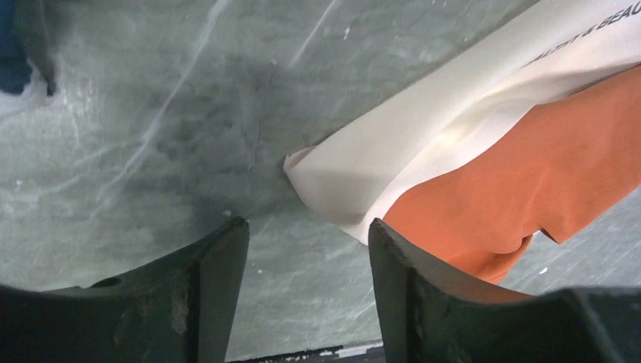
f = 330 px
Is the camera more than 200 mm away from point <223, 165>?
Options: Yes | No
No
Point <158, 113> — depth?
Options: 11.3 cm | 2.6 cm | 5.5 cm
11.3 cm
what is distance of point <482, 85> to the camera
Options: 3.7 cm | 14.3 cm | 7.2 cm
14.3 cm
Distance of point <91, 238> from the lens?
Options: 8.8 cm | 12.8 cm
12.8 cm
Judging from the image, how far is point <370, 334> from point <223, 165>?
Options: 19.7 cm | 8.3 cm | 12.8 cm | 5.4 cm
19.7 cm
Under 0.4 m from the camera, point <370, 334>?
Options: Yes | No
Yes
